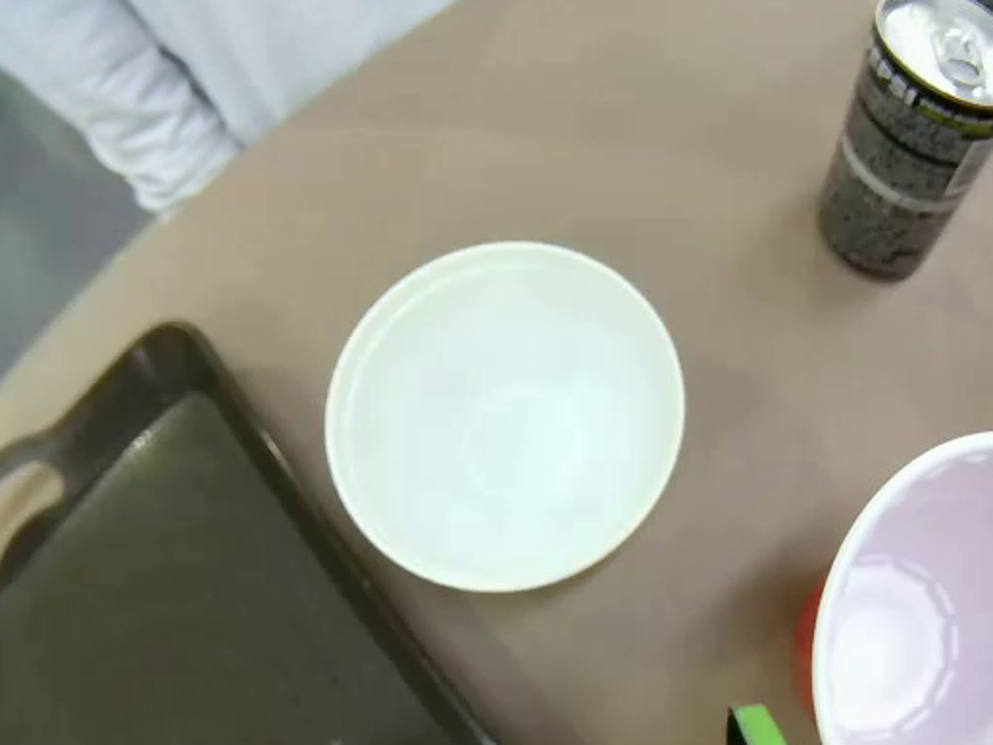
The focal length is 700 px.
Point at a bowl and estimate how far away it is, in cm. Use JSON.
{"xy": [503, 412], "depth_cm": 25.1}
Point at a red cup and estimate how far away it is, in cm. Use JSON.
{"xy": [972, 634], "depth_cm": 20.3}
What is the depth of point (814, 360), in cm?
24.7
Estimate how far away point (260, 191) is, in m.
0.307
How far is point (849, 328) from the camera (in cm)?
24.8
